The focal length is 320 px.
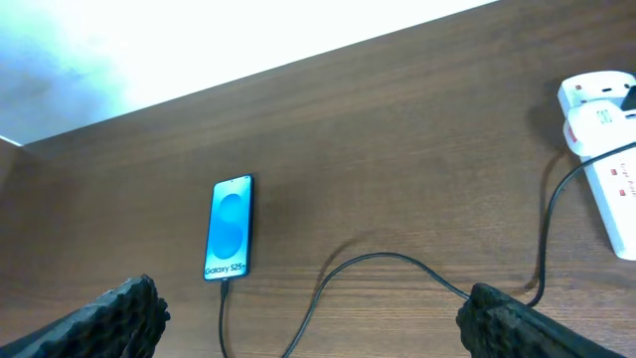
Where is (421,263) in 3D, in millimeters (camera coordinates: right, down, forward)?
(123, 98, 371)

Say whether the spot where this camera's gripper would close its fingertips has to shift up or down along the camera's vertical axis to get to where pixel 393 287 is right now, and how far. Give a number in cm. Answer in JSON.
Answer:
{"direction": "down", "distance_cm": 9.2}

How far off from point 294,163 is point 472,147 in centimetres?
25.1

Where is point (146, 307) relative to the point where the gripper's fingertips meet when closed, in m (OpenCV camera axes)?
(-0.050, 0.003, 0.000)

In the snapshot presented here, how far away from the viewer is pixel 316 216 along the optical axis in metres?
0.448

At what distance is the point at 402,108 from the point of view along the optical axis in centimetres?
47.3

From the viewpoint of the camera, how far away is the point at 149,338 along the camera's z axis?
0.310ft

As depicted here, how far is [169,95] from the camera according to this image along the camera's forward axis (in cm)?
70.3

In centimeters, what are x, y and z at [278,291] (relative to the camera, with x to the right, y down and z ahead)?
(-4.7, 14.8, 41.9)

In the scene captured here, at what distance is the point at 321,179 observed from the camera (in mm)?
472

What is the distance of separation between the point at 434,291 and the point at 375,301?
0.220ft

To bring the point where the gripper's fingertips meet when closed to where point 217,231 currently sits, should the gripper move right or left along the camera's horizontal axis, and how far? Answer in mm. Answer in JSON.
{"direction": "left", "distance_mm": 149}

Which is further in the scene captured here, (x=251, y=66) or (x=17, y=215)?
(x=17, y=215)

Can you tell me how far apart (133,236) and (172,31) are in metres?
0.367

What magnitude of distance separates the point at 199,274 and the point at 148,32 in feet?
1.401

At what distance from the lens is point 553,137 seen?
37.8 cm

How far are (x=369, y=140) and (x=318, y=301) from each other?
0.232 m

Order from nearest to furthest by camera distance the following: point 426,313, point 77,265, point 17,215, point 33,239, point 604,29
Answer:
point 426,313 → point 604,29 → point 77,265 → point 33,239 → point 17,215

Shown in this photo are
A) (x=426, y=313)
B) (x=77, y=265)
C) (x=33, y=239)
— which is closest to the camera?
(x=426, y=313)

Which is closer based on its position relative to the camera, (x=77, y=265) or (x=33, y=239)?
(x=77, y=265)

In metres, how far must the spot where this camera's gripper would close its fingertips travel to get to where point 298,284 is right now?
0.336

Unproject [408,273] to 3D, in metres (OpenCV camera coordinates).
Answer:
(0.108, 0.110, 0.370)

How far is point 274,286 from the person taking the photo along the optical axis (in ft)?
1.393

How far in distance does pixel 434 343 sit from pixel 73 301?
0.585 meters

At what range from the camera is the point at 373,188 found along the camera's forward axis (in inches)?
17.11

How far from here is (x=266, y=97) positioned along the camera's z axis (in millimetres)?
595

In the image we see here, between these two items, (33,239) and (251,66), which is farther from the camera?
(33,239)
